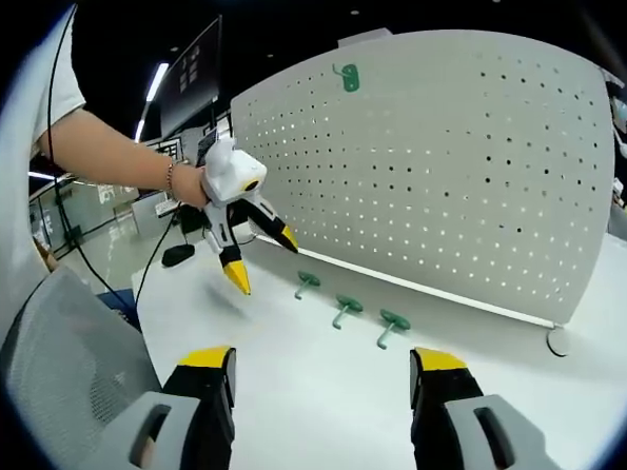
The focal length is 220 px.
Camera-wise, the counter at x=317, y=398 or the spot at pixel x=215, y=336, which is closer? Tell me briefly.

The counter at x=317, y=398 sits closer.

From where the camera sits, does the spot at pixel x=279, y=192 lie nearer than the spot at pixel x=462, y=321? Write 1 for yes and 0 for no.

0

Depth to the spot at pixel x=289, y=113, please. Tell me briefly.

It's roughly 14.2 inches from the lens.

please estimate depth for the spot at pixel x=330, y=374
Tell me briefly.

Around 7.9 inches.

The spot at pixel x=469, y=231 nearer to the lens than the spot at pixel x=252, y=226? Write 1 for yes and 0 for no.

1

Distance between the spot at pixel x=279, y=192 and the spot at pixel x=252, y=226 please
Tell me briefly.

Approximately 6.9 inches.

